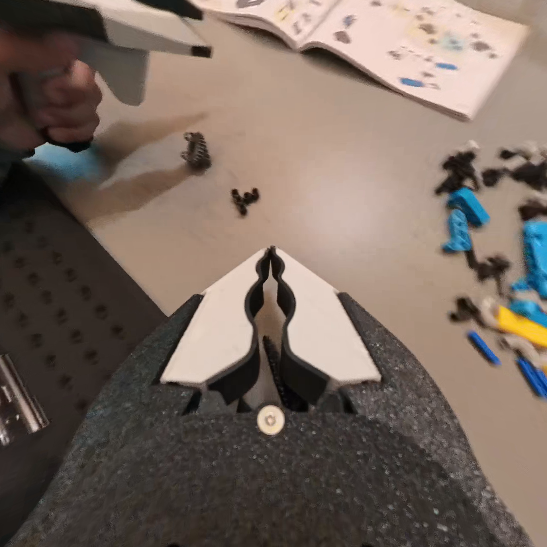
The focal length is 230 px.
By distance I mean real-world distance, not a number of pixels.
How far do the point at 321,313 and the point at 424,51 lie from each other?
301 millimetres

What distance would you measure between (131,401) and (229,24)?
0.383m

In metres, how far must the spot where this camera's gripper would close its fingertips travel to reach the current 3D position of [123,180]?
0.180

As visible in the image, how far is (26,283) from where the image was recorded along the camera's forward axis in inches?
7.15

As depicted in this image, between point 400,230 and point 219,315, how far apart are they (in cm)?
16.8

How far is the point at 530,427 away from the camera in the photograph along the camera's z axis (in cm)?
14.7

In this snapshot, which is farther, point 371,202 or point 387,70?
point 387,70

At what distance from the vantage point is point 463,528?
1.48 inches

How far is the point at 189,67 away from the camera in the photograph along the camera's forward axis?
0.255 m

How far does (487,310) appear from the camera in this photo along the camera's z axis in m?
0.159

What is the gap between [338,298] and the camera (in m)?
0.092

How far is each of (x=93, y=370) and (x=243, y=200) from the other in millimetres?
170

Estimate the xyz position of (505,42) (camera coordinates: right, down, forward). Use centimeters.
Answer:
(22.4, -22.3, 22.2)

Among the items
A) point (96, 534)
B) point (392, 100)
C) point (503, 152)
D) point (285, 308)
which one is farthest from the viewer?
point (392, 100)

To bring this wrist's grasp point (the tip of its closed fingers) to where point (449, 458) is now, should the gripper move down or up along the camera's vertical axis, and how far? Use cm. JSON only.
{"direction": "down", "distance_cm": 5.5}

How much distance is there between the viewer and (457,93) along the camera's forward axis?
21.2cm

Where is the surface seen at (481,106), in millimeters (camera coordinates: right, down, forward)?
(190, -153, 209)

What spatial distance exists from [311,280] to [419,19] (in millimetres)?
317

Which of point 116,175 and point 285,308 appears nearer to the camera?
point 285,308

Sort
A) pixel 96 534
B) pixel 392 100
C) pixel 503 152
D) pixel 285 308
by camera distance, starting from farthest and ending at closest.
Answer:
pixel 392 100
pixel 503 152
pixel 285 308
pixel 96 534

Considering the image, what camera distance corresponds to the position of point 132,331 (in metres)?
0.166

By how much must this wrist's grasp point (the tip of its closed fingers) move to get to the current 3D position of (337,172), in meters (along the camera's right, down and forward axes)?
(0.058, -0.076, 0.054)

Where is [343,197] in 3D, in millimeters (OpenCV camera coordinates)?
(61, -67, 200)

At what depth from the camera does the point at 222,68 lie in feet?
0.822

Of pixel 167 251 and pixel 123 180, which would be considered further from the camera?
pixel 123 180

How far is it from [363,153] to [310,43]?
13.3cm

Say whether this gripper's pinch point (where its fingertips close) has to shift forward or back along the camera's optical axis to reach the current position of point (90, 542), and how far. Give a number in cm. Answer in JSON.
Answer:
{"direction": "back", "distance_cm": 11.6}
